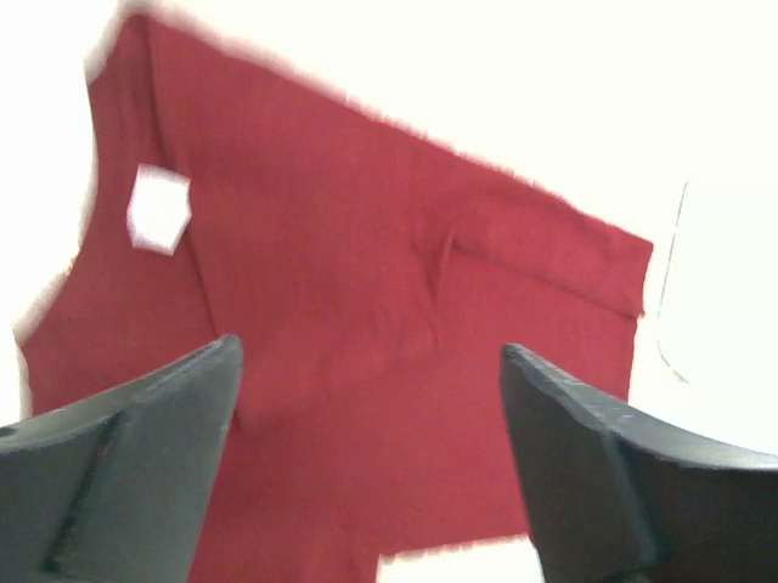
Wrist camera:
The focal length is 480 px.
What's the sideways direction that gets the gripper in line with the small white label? left
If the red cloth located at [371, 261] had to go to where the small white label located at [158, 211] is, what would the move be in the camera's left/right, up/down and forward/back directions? left 12.8 cm, up 2.5 cm, back 8.9 cm
